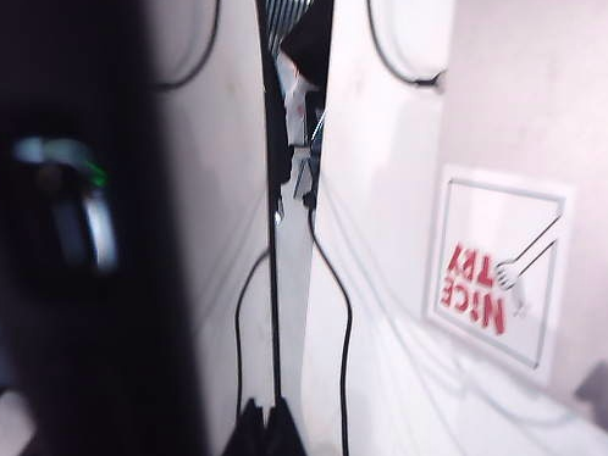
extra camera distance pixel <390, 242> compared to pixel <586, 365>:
6.8 inches.
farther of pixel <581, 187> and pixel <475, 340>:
Pixel <475, 340>.
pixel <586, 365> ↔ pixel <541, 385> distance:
1.1 inches.
